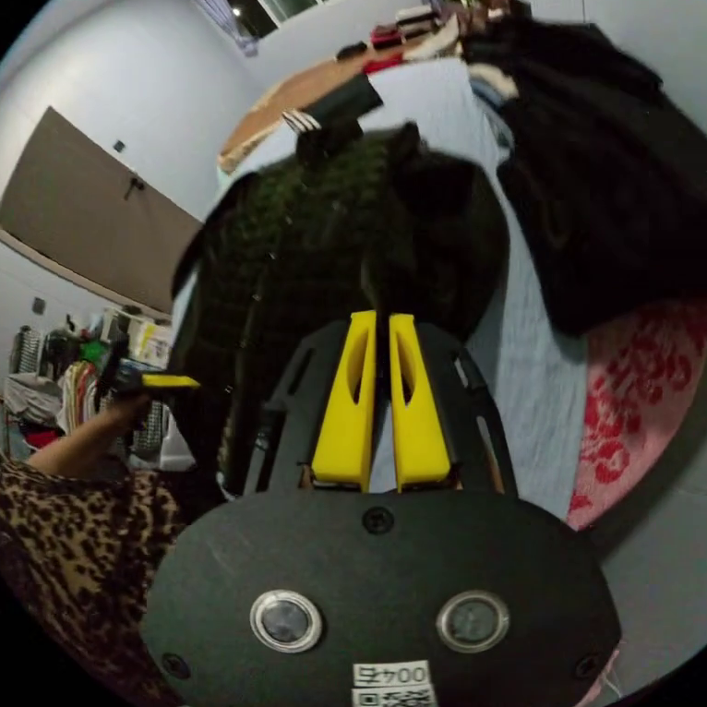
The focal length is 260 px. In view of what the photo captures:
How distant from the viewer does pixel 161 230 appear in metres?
1.589

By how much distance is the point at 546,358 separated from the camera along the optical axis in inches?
9.42

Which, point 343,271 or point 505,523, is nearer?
point 505,523

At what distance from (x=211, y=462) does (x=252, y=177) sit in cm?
70.2

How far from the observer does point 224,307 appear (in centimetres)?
49.3

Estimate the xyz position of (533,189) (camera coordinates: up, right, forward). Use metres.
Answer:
(0.188, 0.206, 0.215)

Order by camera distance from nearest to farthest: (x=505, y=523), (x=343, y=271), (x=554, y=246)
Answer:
(x=505, y=523), (x=554, y=246), (x=343, y=271)

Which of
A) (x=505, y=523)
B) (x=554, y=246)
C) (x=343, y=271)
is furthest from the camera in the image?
(x=343, y=271)

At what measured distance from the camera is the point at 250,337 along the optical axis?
430 millimetres

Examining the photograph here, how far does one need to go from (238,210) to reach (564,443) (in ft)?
2.626

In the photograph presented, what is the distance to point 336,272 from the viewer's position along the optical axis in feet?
1.243

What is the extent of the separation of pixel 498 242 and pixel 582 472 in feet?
0.984

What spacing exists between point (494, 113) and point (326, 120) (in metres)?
0.460

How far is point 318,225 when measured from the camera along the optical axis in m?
0.424

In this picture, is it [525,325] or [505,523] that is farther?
[525,325]

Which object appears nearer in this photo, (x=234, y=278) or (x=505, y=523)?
(x=505, y=523)

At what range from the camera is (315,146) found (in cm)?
47.2

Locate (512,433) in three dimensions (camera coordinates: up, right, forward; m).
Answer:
(-0.090, 0.169, 0.241)

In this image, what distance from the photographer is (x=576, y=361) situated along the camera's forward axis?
22.4 centimetres

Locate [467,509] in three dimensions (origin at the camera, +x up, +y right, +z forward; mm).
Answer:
(-35, 24, 48)

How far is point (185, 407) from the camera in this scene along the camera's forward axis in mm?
490

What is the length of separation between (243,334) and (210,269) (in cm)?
26.3

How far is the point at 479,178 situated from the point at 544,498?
0.418 m
